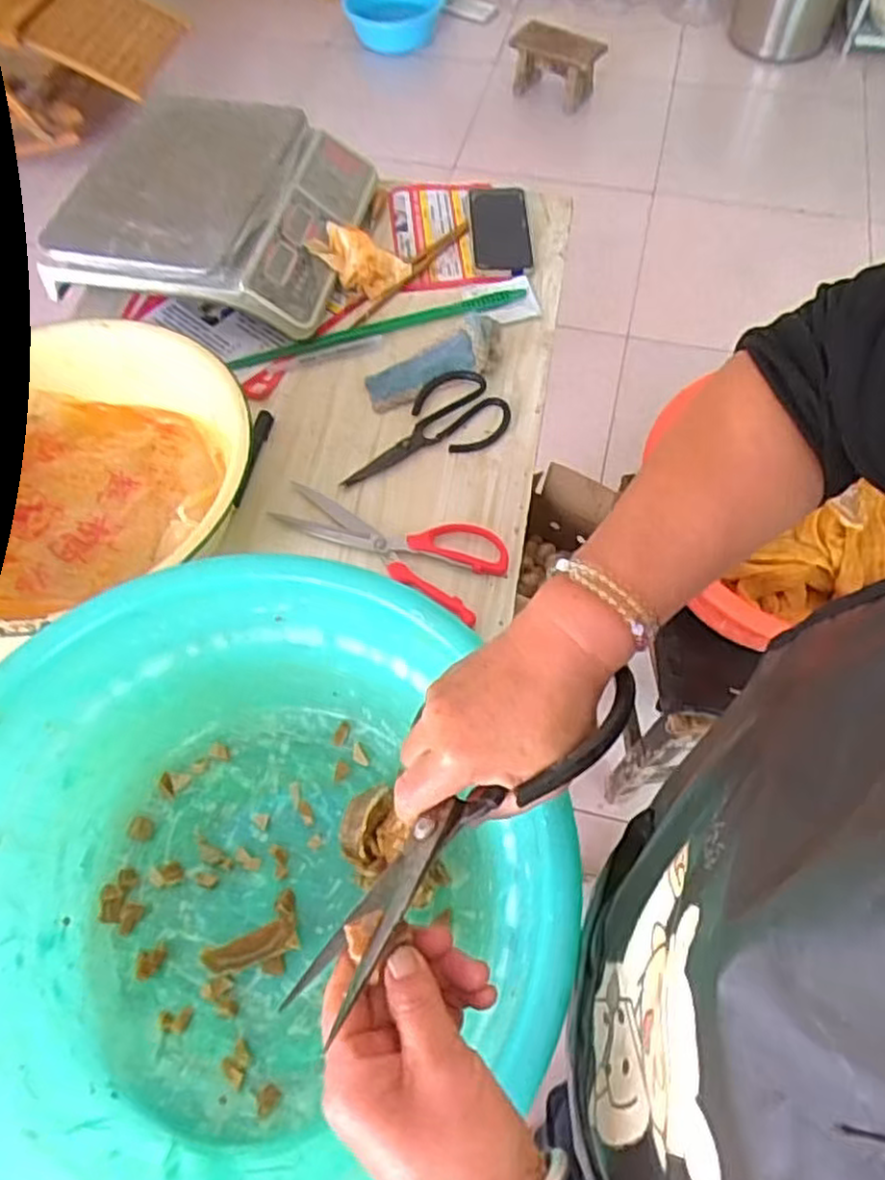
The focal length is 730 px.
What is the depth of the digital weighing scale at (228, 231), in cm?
90.2
